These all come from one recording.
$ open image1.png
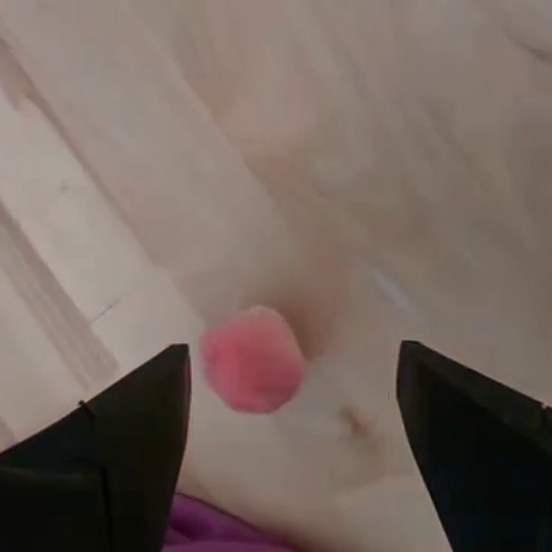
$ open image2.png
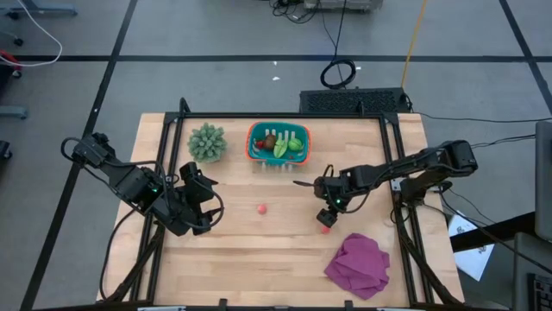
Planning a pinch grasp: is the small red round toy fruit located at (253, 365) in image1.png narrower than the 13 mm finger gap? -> no
